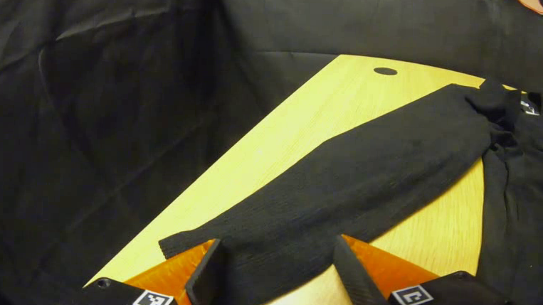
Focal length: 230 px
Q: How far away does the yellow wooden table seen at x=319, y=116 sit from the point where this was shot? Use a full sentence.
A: Seen from the camera, the yellow wooden table seen at x=319, y=116 lies at a depth of 0.276 metres.
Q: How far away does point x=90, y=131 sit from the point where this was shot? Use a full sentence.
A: Seen from the camera, point x=90, y=131 lies at a depth of 0.323 metres.
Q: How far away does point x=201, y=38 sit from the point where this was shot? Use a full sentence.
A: Seen from the camera, point x=201, y=38 lies at a depth of 0.540 metres.
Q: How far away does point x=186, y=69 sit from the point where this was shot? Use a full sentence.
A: Seen from the camera, point x=186, y=69 lies at a depth of 0.520 metres.
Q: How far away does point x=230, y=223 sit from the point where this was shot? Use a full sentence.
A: Seen from the camera, point x=230, y=223 lies at a depth of 0.158 metres.
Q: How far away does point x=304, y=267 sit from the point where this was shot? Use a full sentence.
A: Seen from the camera, point x=304, y=267 lies at a depth of 0.124 metres.
